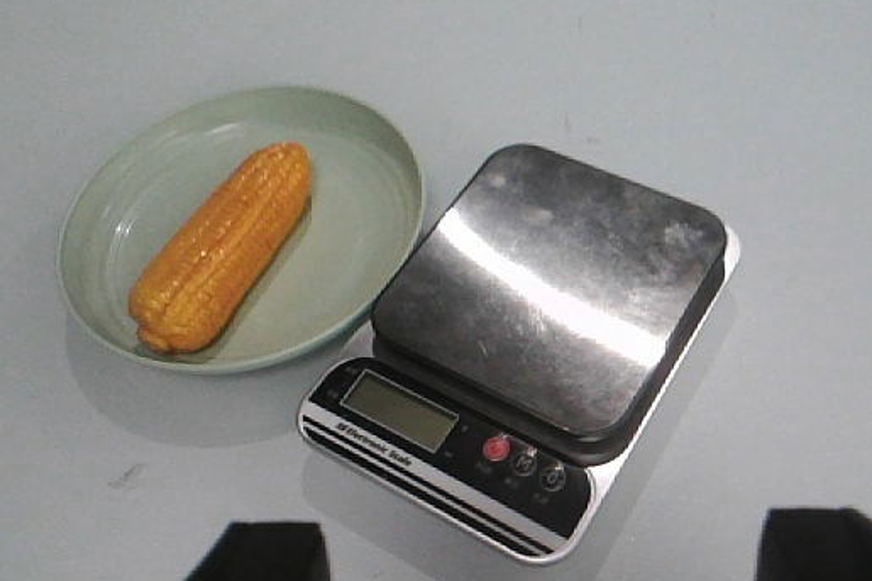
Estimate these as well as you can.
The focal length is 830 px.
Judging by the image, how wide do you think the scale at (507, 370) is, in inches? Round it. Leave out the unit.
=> 6
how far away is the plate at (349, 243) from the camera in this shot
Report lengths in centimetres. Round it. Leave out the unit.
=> 46
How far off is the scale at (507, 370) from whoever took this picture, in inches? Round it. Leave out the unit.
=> 15
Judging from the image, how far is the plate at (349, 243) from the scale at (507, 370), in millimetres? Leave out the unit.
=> 140
